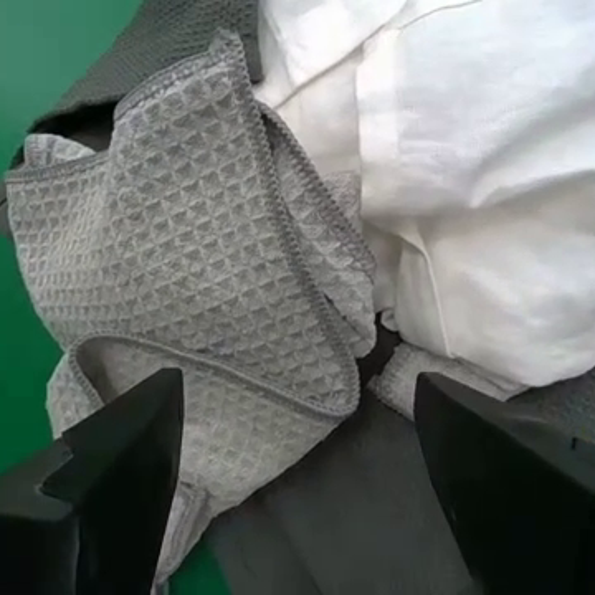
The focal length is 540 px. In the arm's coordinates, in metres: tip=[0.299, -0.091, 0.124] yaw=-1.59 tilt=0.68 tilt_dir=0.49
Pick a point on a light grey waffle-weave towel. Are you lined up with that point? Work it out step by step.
Light grey waffle-weave towel: pixel (195, 258)
Where the gripper would land, going straight down: (379, 408)
Gap right in the image ≈ -0.050 m
Gap up in the image ≈ 0.049 m
Image right, in the arm's axes = (cos(yaw), sin(yaw)) = (cos(-1.59), sin(-1.59)) = (-0.019, -1.000)
Image up, in the arm's axes = (-sin(yaw), cos(yaw)) = (1.000, -0.019)
Move = gap right × image right + gap up × image up = -0.050 × (-0.019, -1.000) + 0.049 × (1.000, -0.019) = (0.050, 0.049) m
Target = tip + move = (0.299, -0.091) + (0.050, 0.049) = (0.349, -0.042) m
Length of the move = √(0.050² + 0.049²) = 0.070 m
Lined up (within 0.02 m)? 0.070 ≥ 0.02, so no
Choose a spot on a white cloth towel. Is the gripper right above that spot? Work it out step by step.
White cloth towel: pixel (539, 123)
Where the gripper would land, going straight down: (379, 408)
Gap right in the image ≈ 0.057 m
Gap up in the image ≈ 0.080 m
Image right, in the arm's axes = (cos(yaw), sin(yaw)) = (cos(-1.59), sin(-1.59)) = (-0.019, -1.000)
Image up, in the arm's axes = (-sin(yaw), cos(yaw)) = (1.000, -0.019)
Move = gap right × image right + gap up × image up = 0.057 × (-0.019, -1.000) + 0.080 × (1.000, -0.019) = (0.079, -0.059) m
Target = tip + move = (0.299, -0.091) + (0.079, -0.059) = (0.378, -0.150) m
Length of the move = √(0.079² + (-0.059)²) = 0.099 m
Lined up (within 0.02 m)? 0.099 ≥ 0.02, so no
